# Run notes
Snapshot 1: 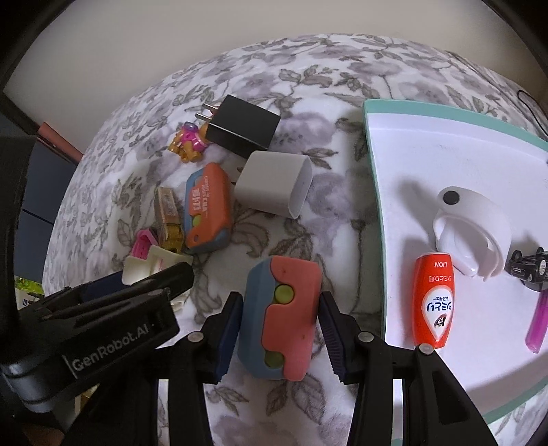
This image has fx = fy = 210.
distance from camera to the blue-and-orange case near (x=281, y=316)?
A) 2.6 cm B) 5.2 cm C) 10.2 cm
C) 10.2 cm

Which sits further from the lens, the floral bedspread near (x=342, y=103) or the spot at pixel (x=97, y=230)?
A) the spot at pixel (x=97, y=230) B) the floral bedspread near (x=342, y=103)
A) the spot at pixel (x=97, y=230)

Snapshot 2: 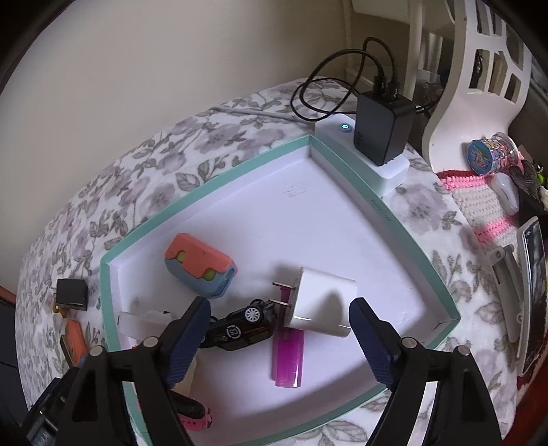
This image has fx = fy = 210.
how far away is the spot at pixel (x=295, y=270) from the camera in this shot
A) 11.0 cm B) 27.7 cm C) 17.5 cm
C) 17.5 cm

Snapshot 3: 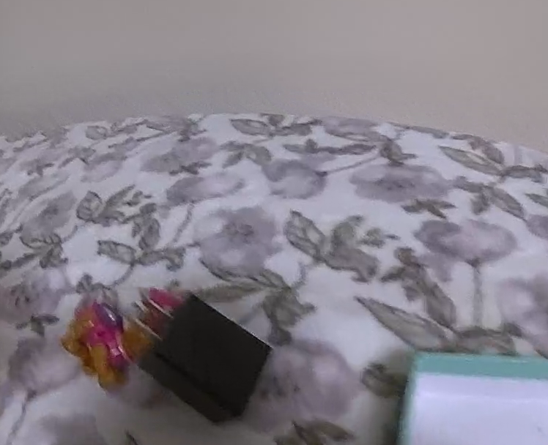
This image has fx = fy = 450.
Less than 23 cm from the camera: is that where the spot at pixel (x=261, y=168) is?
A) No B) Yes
A) No

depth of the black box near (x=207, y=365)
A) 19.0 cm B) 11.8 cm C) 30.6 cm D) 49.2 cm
A) 19.0 cm

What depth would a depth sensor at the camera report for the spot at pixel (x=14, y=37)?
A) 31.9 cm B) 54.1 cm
B) 54.1 cm

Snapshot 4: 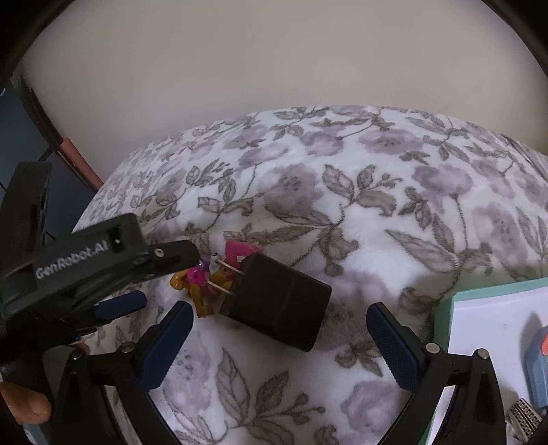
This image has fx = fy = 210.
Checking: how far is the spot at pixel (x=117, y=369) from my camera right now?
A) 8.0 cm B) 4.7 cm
B) 4.7 cm

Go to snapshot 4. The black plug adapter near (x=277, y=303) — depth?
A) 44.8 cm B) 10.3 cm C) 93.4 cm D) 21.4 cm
B) 10.3 cm

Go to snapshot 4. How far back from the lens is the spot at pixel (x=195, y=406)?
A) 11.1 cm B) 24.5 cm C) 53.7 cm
A) 11.1 cm

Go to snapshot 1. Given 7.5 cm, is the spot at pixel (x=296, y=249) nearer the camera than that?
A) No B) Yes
A) No

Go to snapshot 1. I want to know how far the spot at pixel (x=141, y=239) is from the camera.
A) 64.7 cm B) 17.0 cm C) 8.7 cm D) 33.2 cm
B) 17.0 cm

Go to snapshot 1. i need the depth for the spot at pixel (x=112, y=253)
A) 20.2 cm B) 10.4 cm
A) 20.2 cm

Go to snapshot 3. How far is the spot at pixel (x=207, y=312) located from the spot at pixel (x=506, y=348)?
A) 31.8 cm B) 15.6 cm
B) 15.6 cm

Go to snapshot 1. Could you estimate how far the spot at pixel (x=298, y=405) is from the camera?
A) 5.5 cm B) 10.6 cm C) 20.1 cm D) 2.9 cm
B) 10.6 cm

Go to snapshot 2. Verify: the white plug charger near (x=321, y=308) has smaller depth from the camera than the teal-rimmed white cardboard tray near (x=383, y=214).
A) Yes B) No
A) Yes

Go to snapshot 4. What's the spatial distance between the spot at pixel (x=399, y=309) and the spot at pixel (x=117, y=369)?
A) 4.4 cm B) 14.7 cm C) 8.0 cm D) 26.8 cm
B) 14.7 cm

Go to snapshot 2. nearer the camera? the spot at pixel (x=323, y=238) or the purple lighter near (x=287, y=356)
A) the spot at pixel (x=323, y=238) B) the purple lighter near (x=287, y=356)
B) the purple lighter near (x=287, y=356)

